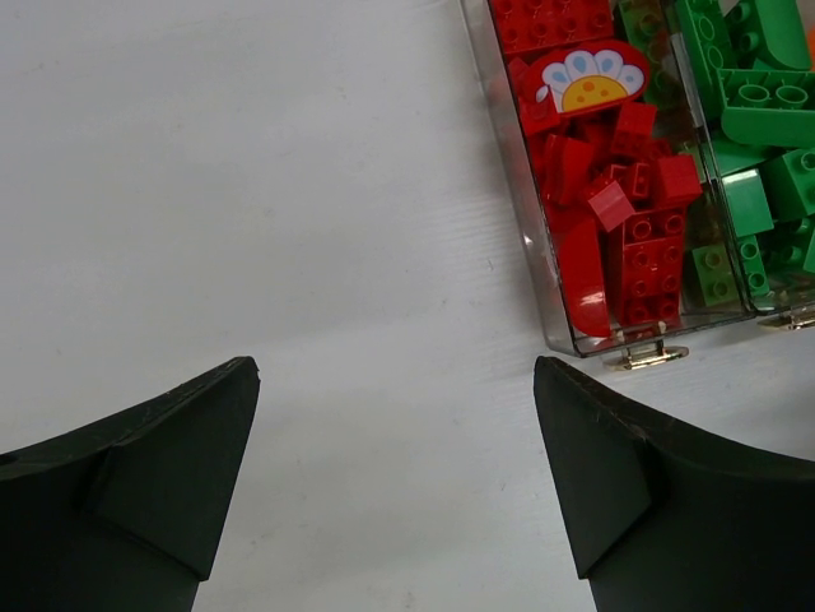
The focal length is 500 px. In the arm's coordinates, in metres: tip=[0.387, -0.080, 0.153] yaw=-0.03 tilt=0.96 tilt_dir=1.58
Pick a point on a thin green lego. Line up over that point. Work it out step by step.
Thin green lego: at (768, 35)
Where the gripper would land: (415, 358)
Error right in the image ≈ 0.180 m
Error up in the image ≈ 0.159 m
Image right, in the arm's axes = (cos(yaw), sin(yaw)) = (cos(-0.03), sin(-0.03)) = (1.000, -0.030)
Image up, in the arm's axes = (-sin(yaw), cos(yaw)) = (0.030, 1.000)
Move = error right · image right + error up · image up = 0.180 · (1.000, -0.030) + 0.159 · (0.030, 1.000) = (0.185, 0.154) m
Target = tip + move = (0.387, -0.080) + (0.185, 0.154) = (0.572, 0.074) m
Distance to move = √(0.185² + 0.154²) = 0.241 m
Lined up before the move (within 0.02 m)? 0.241 ≥ 0.02, so no
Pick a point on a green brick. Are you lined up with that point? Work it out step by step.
Green brick: at (748, 204)
Where the gripper would land: (415, 358)
Error right in the image ≈ 0.169 m
Error up in the image ≈ 0.075 m
Image right, in the arm's axes = (cos(yaw), sin(yaw)) = (cos(-0.03), sin(-0.03)) = (1.000, -0.030)
Image up, in the arm's axes = (-sin(yaw), cos(yaw)) = (0.030, 1.000)
Move = error right · image right + error up · image up = 0.169 · (1.000, -0.030) + 0.075 · (0.030, 1.000) = (0.171, 0.070) m
Target = tip + move = (0.387, -0.080) + (0.171, 0.070) = (0.558, -0.010) m
Distance to move = √(0.171² + 0.070²) = 0.185 m
Lined up (within 0.02 m)? 0.185 ≥ 0.02, so no
